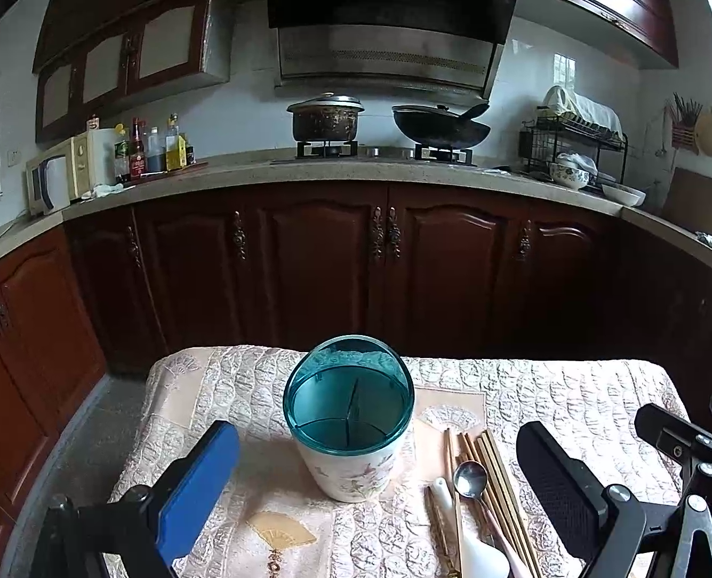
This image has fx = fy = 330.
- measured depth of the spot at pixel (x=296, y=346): 108 cm
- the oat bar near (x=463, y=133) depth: Not visible
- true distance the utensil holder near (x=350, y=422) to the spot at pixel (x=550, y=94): 149 cm
